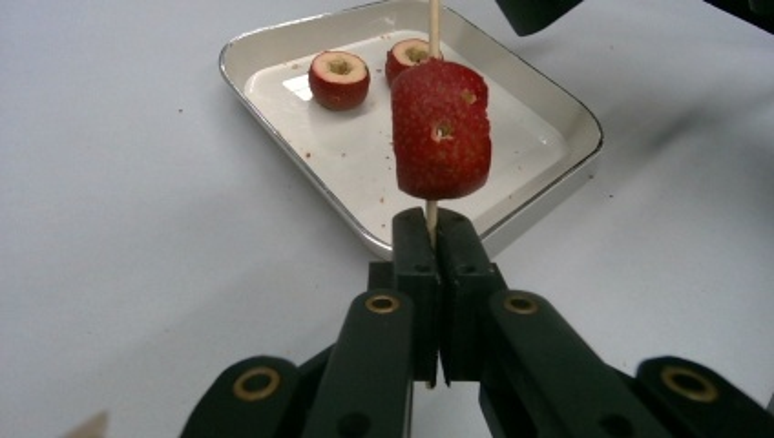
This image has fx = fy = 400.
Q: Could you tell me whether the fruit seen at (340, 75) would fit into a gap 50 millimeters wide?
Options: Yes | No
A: Yes
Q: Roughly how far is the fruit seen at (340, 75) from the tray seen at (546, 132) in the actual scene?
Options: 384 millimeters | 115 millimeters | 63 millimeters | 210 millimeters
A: 115 millimeters
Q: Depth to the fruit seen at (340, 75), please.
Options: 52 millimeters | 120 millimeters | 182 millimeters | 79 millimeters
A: 182 millimeters
